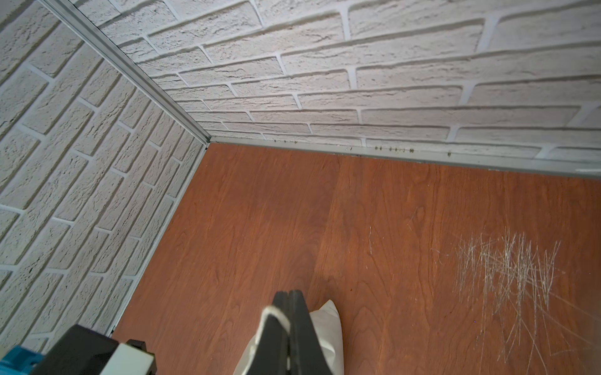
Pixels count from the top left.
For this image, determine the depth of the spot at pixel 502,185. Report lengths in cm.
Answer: 38.3 cm
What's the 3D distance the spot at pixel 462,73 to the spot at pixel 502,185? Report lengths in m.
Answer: 0.213 m
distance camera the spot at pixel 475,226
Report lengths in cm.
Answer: 37.5 cm
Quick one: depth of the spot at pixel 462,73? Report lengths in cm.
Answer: 31.5 cm
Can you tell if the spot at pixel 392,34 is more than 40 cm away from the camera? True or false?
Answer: false
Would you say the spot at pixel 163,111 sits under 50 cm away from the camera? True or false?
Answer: false
